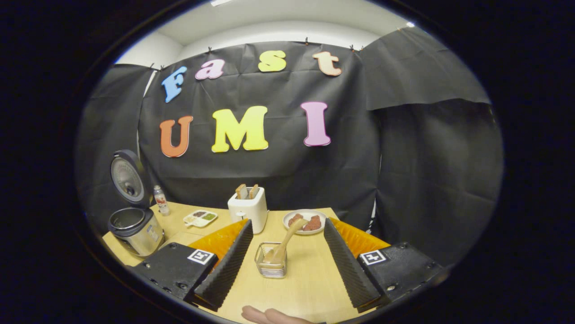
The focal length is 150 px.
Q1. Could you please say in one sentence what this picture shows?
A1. It is a fisheye view from a gripper over a wooden table with kitchen items, in front of a black backdrop with colourful letters.

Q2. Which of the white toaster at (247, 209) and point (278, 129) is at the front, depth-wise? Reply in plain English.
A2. The white toaster at (247, 209) is closer to the camera.

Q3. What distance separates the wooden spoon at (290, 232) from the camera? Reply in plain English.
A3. It's 13.1 inches away.

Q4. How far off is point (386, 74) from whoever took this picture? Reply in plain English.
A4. The depth is 24.0 inches.

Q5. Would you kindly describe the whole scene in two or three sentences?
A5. A light wooden table holds an open cooker, a small bottle, a white toaster with bread in it, a plate of food and a small square container with a wooden utensil. Black cloth hangs behind it, decorated with colourful letters reading "Fast UMI". Two dark gripper fingers with orange parts reach in from the sides, and part of a person's hand shows at the bottom edge.

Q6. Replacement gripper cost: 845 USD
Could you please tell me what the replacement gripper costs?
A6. 845 USD

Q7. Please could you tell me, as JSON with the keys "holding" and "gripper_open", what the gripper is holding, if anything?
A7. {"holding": null, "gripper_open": true}

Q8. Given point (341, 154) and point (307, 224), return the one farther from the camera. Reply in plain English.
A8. Point (341, 154) is further away.

